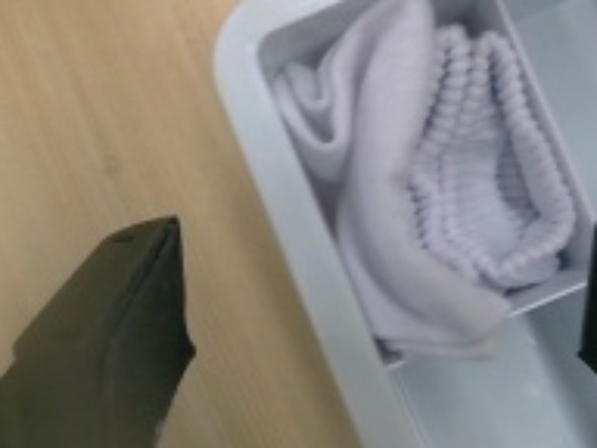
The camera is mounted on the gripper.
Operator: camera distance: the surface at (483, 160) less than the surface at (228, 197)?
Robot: Yep
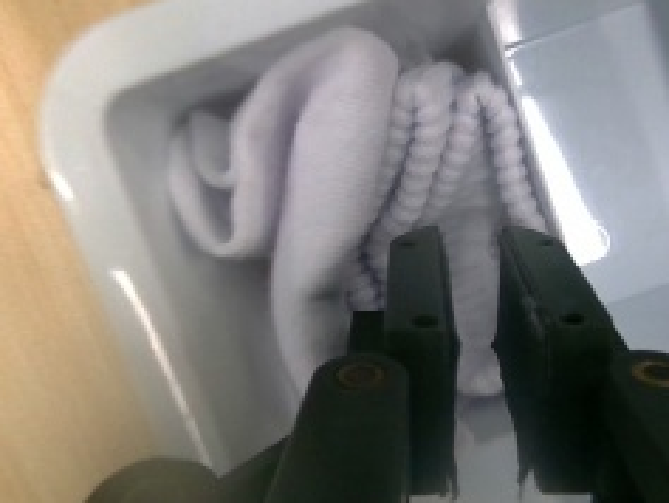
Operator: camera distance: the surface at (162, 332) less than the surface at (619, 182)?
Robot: Yep
